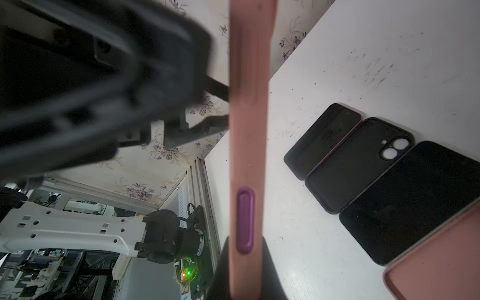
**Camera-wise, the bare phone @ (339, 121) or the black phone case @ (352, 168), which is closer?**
It looks like the black phone case is nearer.

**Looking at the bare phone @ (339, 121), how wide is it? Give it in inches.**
Something like 2.6 in.

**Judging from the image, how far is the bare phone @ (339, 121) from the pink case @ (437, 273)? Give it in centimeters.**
About 21.6 cm, straight-line.

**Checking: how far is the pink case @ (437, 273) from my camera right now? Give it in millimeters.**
Roughly 168 mm.

